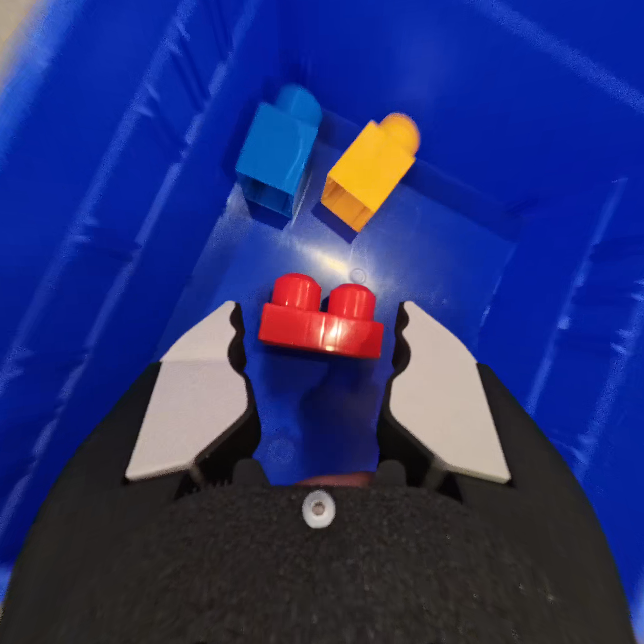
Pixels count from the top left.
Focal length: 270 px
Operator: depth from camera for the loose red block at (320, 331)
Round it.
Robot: Roughly 14 cm
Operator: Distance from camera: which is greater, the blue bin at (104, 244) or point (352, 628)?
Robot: The blue bin at (104, 244)
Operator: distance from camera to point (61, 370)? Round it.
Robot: Roughly 10 cm
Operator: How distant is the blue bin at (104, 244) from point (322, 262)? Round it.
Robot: Roughly 11 cm
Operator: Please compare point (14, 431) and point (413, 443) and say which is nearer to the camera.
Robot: Point (413, 443)
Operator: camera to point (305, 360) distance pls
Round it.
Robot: Roughly 17 cm
